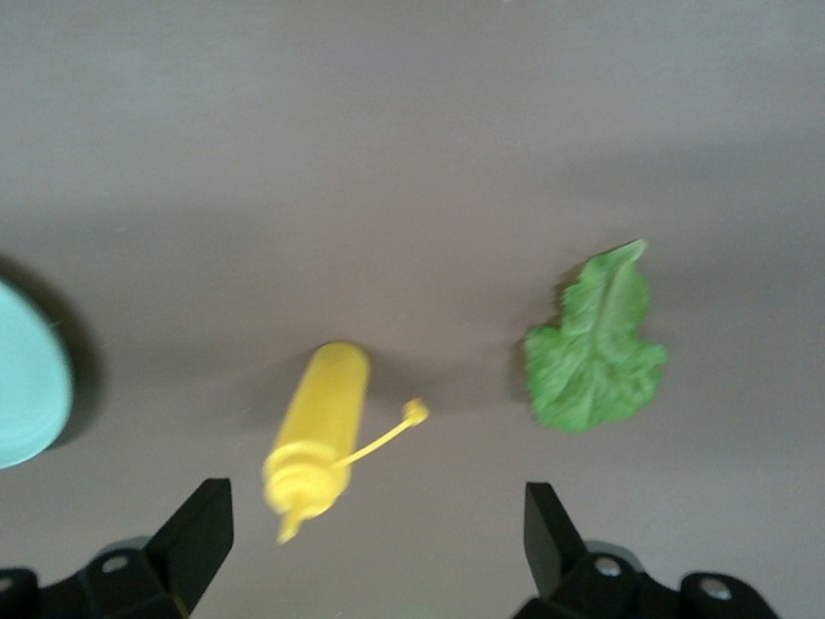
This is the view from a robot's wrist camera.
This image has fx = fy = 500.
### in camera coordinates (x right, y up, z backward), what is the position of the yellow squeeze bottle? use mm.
(-60, -86, -278)

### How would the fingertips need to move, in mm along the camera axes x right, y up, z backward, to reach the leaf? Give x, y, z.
(155, 11, -246)

